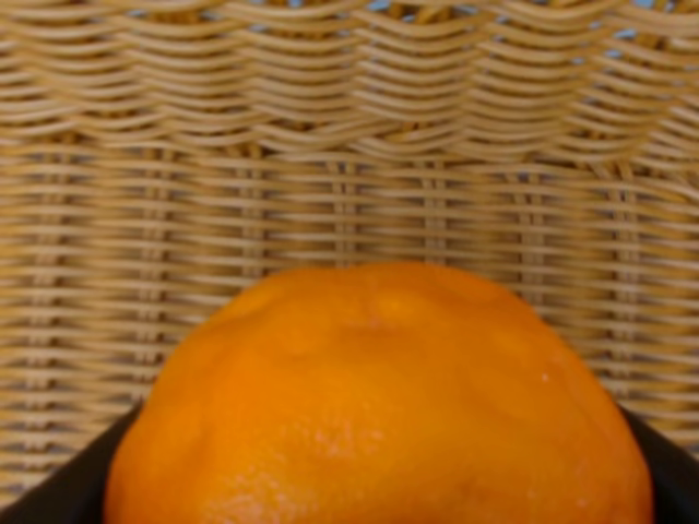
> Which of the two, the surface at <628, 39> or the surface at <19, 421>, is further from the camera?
the surface at <19, 421>
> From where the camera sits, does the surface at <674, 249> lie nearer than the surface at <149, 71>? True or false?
false
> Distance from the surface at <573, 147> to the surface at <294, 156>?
~7.2 cm
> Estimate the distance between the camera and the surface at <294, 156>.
~17.0 cm
